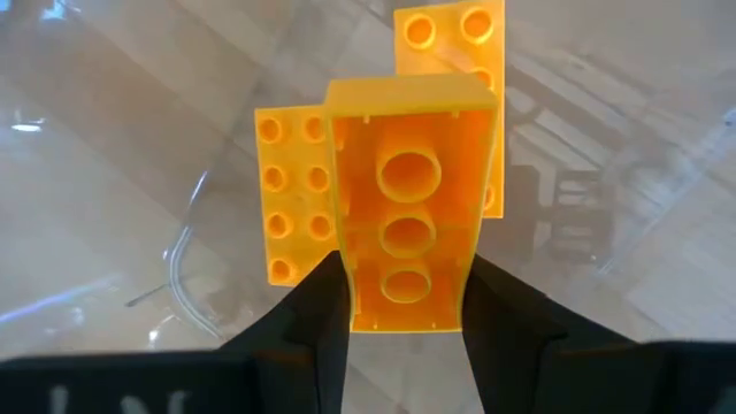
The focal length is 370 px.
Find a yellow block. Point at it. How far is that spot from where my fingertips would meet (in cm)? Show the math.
Where the fingertips would meet: pixel (403, 267), depth ≈ 10.9 cm
Yellow block: pixel (409, 122), depth ≈ 7.5 cm
Forward = object depth - fingertip depth = 7.5 - 10.9 = -3.4 cm
Right of the fingertips ≈ -0.2 cm
Down from the fingertips ≈ -3.5 cm
Total distance = sqrt(forward^2 + right^2 + down^2) = sqrt((-3.4)^2 + (-0.2)^2 + (-3.5)^2) = 4.9 cm
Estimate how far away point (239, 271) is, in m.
0.155
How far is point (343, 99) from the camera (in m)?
0.076
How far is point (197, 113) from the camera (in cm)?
15.2
